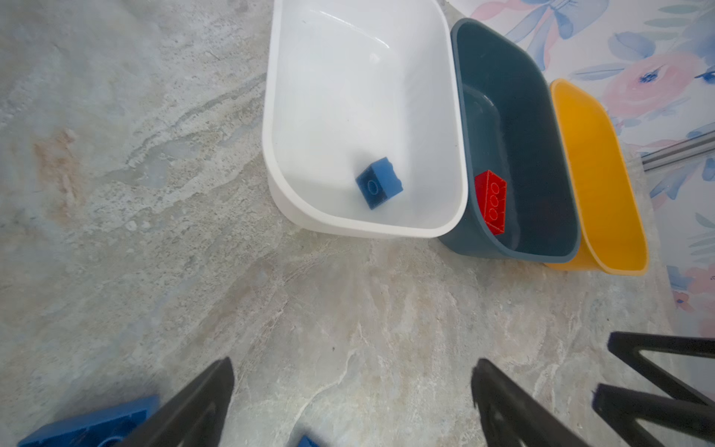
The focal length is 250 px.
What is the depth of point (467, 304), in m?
0.27
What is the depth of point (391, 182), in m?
0.22
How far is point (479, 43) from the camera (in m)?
0.29
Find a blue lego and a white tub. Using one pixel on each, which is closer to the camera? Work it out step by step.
Blue lego: pixel (378, 182), depth ≈ 21.7 cm
White tub: pixel (361, 82), depth ≈ 26.8 cm
Comparison: 21.7 < 26.8
Closer: blue lego
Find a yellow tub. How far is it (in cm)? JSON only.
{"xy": [614, 246], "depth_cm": 36.0}
